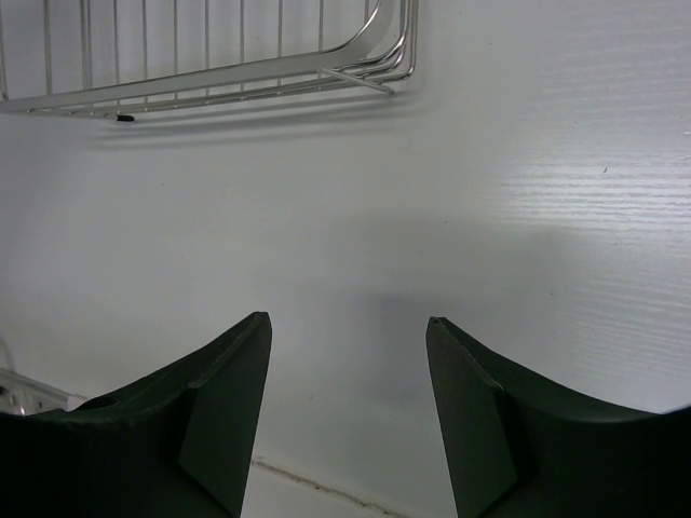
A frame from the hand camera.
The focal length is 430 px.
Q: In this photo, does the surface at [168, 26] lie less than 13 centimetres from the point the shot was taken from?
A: No.
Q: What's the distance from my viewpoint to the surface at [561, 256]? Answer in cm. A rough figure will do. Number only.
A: 23
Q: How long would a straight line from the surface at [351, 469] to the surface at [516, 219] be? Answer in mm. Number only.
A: 200
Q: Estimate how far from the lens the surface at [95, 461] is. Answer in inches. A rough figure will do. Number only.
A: 2
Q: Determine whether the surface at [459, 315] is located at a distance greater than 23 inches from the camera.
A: No.
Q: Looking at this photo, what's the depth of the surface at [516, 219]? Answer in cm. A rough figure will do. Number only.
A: 24
